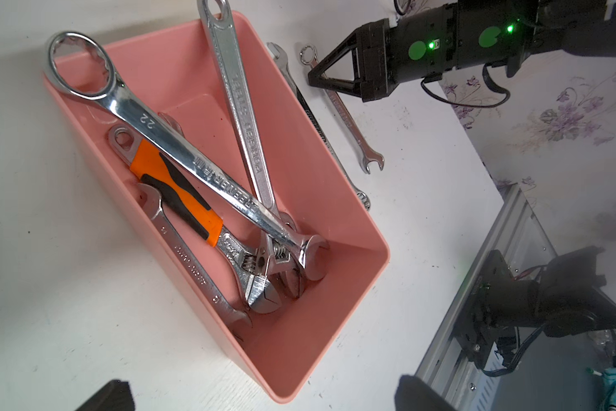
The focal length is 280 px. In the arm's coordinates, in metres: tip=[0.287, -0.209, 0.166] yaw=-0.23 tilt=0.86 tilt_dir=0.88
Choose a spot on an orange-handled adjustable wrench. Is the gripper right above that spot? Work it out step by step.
Orange-handled adjustable wrench: pixel (174, 189)
Going straight down, the gripper lands at: (179, 347)
Offset right in the picture ~ -0.017 m
Offset up in the picture ~ 0.121 m
Picture right, in the arm's axes = (cos(yaw), sin(yaw)) = (cos(-0.23), sin(-0.23)) = (0.974, -0.228)
Picture up, in the arm's axes = (-sin(yaw), cos(yaw)) = (0.228, 0.974)
Move = offset right * picture right + offset up * picture up = -0.017 * (0.974, -0.228) + 0.121 * (0.228, 0.974) = (0.011, 0.122) m
Goal = tip + move = (0.287, -0.209) + (0.011, 0.122) = (0.298, -0.087) m
Distance to move = sqrt(0.011**2 + 0.122**2) = 0.122 m
Lined up (within 0.02 m)? 0.122 >= 0.02, so no
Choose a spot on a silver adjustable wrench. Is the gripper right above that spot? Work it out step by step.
Silver adjustable wrench: pixel (244, 111)
Going straight down, the gripper lands at: (179, 347)
Offset right in the picture ~ 0.026 m
Offset up in the picture ~ 0.175 m
Picture right, in the arm's axes = (cos(yaw), sin(yaw)) = (cos(-0.23), sin(-0.23)) = (0.974, -0.228)
Picture up, in the arm's axes = (-sin(yaw), cos(yaw)) = (0.228, 0.974)
Move = offset right * picture right + offset up * picture up = 0.026 * (0.974, -0.228) + 0.175 * (0.228, 0.974) = (0.065, 0.165) m
Goal = tip + move = (0.287, -0.209) + (0.065, 0.165) = (0.352, -0.044) m
Distance to move = sqrt(0.065**2 + 0.165**2) = 0.177 m
Lined up (within 0.02 m)? 0.177 >= 0.02, so no
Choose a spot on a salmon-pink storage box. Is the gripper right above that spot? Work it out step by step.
Salmon-pink storage box: pixel (174, 68)
Going straight down, the gripper lands at: (179, 347)
Offset right in the picture ~ -0.030 m
Offset up in the picture ~ 0.210 m
Picture right, in the arm's axes = (cos(yaw), sin(yaw)) = (cos(-0.23), sin(-0.23)) = (0.974, -0.228)
Picture up, in the arm's axes = (-sin(yaw), cos(yaw)) = (0.228, 0.974)
Move = offset right * picture right + offset up * picture up = -0.030 * (0.974, -0.228) + 0.210 * (0.228, 0.974) = (0.019, 0.211) m
Goal = tip + move = (0.287, -0.209) + (0.019, 0.211) = (0.306, 0.002) m
Distance to move = sqrt(0.019**2 + 0.211**2) = 0.212 m
Lined up (within 0.02 m)? 0.212 >= 0.02, so no
